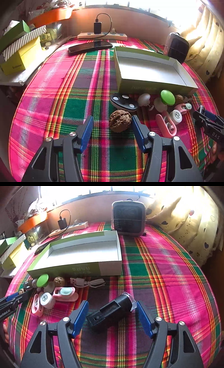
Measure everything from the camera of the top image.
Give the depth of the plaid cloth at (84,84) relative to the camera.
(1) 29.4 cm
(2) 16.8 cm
(2) 16.8 cm
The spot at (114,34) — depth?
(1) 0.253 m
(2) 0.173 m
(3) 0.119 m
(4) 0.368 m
(4) 0.368 m
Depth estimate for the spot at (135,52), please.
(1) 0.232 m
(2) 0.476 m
(1) 0.232 m
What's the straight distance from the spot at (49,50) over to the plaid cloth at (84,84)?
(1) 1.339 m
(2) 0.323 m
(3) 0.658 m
(2) 0.323 m
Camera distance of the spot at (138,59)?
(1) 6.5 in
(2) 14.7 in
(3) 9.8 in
(3) 9.8 in
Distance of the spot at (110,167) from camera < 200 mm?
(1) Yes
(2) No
(1) Yes
